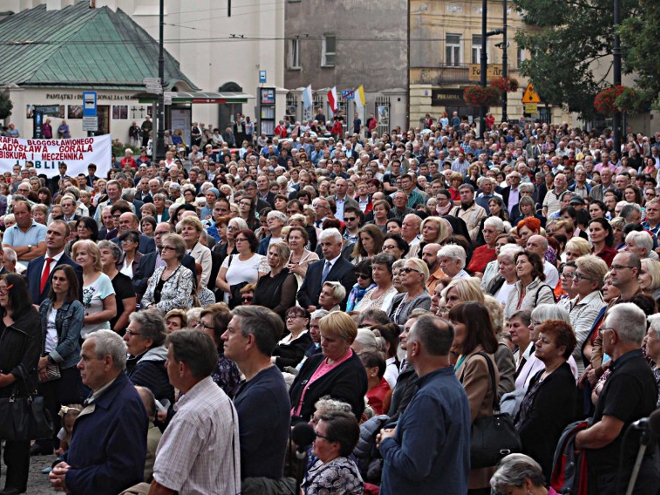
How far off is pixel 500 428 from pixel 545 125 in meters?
39.0

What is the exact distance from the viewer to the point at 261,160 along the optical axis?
2766 cm

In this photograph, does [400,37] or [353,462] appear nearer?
[353,462]

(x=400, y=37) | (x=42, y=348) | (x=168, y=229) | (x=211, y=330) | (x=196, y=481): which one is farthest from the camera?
(x=400, y=37)

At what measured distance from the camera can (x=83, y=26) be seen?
55.4 m

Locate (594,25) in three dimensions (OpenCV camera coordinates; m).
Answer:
(9.52, -8.00, 45.08)

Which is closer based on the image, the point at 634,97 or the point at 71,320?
the point at 71,320

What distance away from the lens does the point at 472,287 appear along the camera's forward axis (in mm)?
8798

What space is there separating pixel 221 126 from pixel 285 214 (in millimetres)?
41613

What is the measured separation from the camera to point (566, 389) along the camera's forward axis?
7791 mm

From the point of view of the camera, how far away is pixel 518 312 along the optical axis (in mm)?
9161

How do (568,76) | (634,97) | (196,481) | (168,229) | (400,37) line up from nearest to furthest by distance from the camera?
(196,481), (168,229), (634,97), (568,76), (400,37)

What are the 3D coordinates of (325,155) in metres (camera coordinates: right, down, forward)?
(-0.12, -2.54, 34.41)

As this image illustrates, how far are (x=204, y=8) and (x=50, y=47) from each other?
7.68 meters

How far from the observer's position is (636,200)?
17147mm

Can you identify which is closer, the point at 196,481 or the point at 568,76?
the point at 196,481

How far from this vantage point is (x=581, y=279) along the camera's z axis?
1003 centimetres

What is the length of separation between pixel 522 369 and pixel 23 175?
17.3 meters

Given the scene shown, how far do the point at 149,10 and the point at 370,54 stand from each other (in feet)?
44.0

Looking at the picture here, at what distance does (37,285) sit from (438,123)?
36.1 metres

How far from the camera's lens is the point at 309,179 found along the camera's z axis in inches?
879

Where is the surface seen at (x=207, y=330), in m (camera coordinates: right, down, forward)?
(-0.84, 0.57, 8.56)

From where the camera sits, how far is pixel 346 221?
1514cm
